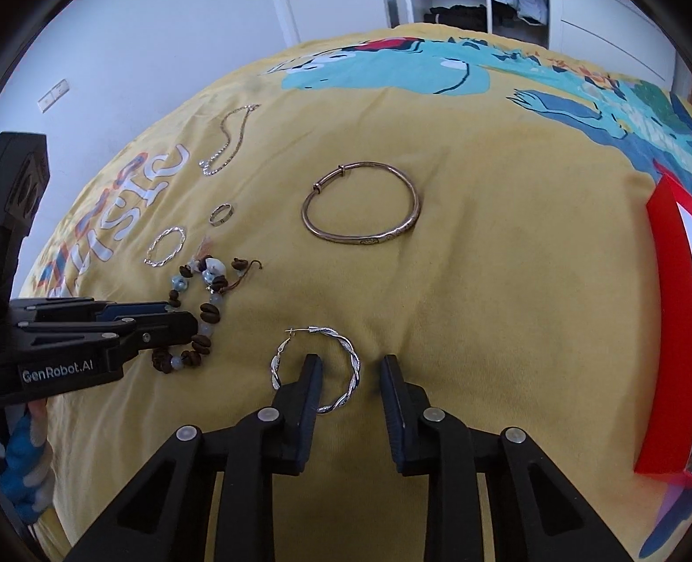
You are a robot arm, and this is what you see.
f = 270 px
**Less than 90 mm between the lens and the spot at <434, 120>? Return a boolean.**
false

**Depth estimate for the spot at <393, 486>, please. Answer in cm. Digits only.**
7.7

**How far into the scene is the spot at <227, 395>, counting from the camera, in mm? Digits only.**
104

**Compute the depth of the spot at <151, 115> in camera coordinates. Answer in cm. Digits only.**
98.1

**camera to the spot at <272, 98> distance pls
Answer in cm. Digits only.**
30.1

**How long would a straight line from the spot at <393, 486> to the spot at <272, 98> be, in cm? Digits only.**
41.1

